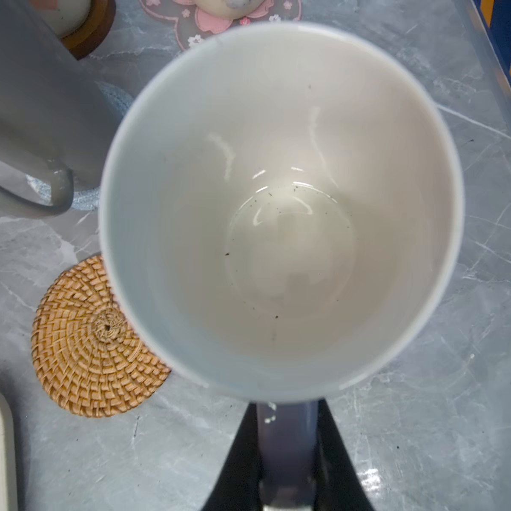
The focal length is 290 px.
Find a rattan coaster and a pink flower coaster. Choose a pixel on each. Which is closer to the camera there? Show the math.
Rattan coaster: pixel (100, 371), depth: about 20.1 cm
Pink flower coaster: pixel (196, 25), depth: about 26.5 cm
Compare the depths: 20.1 < 26.5
Closer to the camera: rattan coaster
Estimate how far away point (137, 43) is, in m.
0.264
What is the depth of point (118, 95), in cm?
24.6
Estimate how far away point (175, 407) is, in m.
0.202
